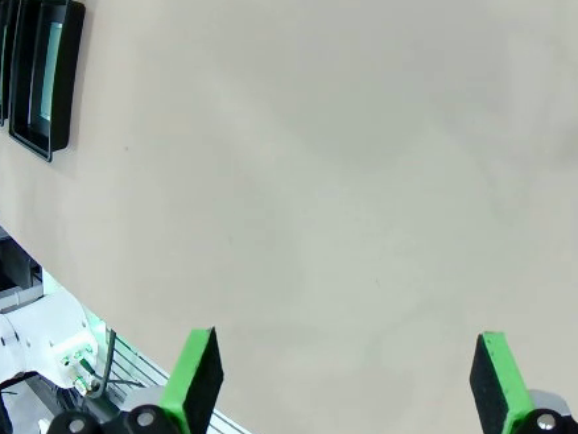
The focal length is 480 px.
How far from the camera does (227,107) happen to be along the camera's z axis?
36.0 centimetres

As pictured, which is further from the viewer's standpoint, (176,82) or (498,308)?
(176,82)

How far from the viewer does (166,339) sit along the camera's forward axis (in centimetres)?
46.3

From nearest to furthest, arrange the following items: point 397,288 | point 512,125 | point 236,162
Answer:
point 512,125 < point 397,288 < point 236,162

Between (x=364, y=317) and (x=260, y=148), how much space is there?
14.5cm

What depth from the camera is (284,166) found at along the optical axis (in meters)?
0.340

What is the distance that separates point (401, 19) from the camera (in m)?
0.270

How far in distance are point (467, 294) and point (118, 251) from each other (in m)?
0.359

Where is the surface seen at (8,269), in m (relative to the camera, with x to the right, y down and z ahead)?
(-1.594, 0.298, 2.339)

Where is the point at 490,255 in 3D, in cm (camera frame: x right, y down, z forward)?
(12.1, 2.4, 26.7)

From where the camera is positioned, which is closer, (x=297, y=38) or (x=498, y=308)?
(x=498, y=308)

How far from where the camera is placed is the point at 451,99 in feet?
0.864

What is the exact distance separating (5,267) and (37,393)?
4.098 ft

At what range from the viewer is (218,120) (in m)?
0.369

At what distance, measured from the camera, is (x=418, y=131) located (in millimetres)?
279

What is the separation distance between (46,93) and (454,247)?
50.6cm

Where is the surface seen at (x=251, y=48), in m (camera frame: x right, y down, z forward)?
(-0.030, -0.126, 0.338)

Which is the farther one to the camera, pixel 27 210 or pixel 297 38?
pixel 27 210

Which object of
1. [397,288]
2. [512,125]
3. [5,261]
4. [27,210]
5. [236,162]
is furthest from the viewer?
[5,261]

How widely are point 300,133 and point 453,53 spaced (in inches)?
4.72

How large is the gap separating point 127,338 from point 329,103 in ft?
1.183

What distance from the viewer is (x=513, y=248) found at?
25.7cm

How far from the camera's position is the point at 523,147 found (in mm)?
244
